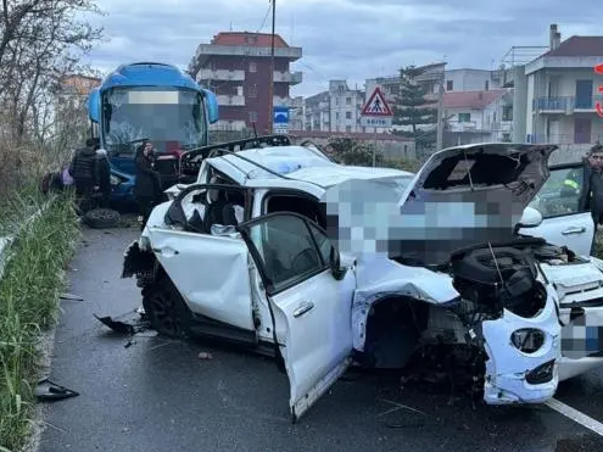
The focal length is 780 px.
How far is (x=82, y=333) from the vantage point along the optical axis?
299 inches

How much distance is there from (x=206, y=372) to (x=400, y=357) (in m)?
1.67

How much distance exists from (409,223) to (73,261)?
723 centimetres

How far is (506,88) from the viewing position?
76458 mm

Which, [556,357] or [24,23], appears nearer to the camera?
[556,357]

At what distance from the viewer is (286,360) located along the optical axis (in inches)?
183

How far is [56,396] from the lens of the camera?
5.67 meters

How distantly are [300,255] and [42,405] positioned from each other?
2115 millimetres

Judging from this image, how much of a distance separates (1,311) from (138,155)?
8233 millimetres

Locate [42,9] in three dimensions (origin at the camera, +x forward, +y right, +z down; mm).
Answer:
(16668, -5477, -4581)

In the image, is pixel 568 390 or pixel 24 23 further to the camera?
pixel 24 23

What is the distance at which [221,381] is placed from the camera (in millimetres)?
6076

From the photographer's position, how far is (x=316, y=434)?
498cm

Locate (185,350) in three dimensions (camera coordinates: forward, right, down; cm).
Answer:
(696, -103, 110)

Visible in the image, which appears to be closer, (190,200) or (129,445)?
(129,445)

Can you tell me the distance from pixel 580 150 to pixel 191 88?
3848 cm

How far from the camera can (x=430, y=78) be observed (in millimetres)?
73576

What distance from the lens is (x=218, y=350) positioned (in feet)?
22.8

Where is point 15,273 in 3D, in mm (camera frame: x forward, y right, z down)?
(7705, -2793, 464)

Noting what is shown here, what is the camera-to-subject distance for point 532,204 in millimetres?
9043

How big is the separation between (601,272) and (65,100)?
23.7 meters

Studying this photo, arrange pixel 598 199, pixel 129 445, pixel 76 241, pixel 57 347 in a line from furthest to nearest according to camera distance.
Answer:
pixel 76 241
pixel 598 199
pixel 57 347
pixel 129 445

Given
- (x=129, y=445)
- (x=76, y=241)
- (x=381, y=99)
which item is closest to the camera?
(x=129, y=445)
